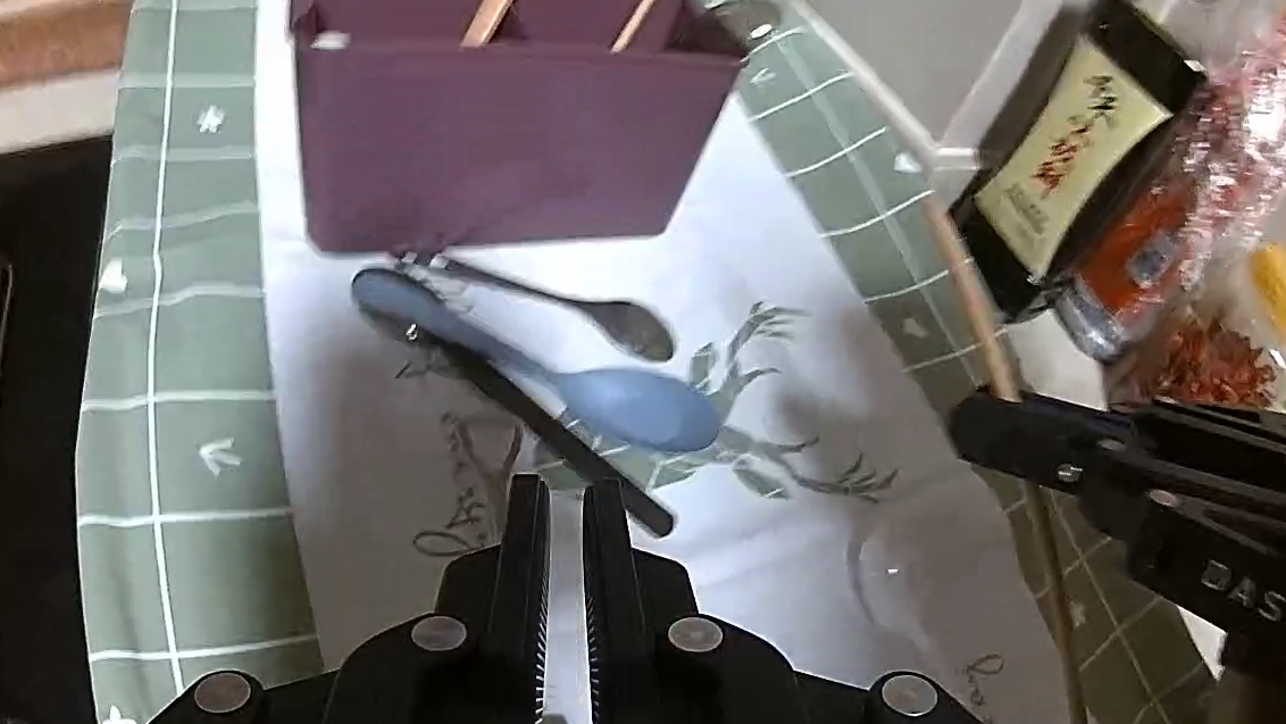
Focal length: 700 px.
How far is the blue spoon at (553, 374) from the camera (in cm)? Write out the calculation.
Physical size ≈ 16.3 cm
Edges: (352, 297), (716, 436)
Apparent size = √((716 − 352)² + (436 − 297)²) = 390 px
Depth = focal length × physical size ÷ apparent size = 700 × 16.3 ÷ 390 = 29.3 cm
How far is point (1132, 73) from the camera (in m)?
0.261
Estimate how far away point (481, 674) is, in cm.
7.3
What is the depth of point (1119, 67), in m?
0.268
